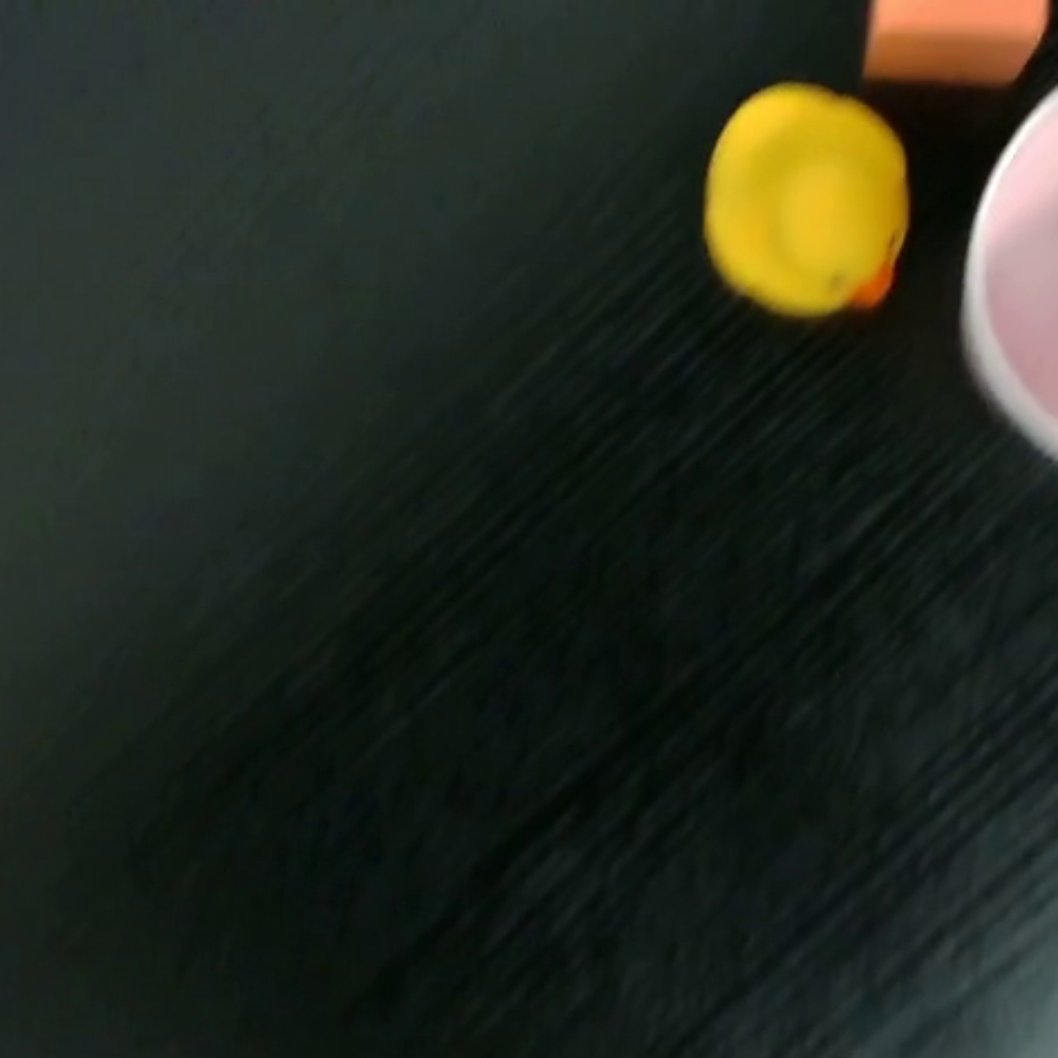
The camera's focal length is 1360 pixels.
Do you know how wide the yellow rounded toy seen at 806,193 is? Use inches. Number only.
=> 1.8
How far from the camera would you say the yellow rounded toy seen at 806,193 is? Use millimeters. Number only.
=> 315
